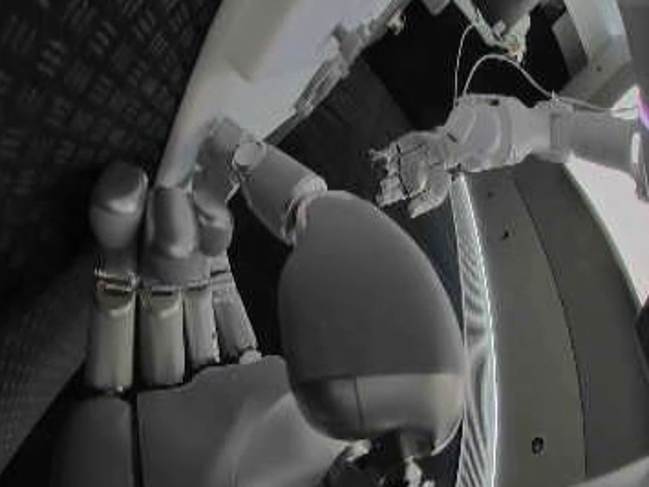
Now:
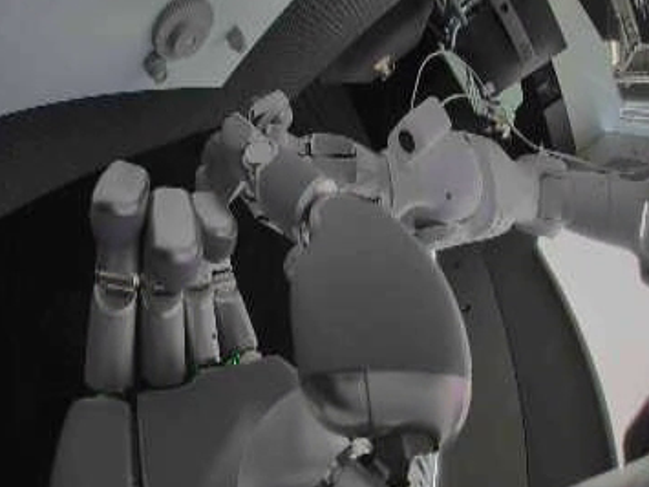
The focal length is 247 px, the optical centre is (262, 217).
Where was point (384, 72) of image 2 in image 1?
[397, 26]
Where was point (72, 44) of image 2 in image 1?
[276, 106]
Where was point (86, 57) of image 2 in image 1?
[275, 112]
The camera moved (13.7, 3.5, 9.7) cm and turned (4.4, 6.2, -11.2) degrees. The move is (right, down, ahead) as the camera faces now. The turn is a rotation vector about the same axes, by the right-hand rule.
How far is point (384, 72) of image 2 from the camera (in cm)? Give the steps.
Same point in image 1: (397, 26)
Lens distortion: too large to triangulate
Depth: about 147.8 cm
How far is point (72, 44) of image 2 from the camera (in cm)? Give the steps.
Same point in image 1: (276, 106)
Lens distortion: too large to triangulate
Depth: about 12.6 cm
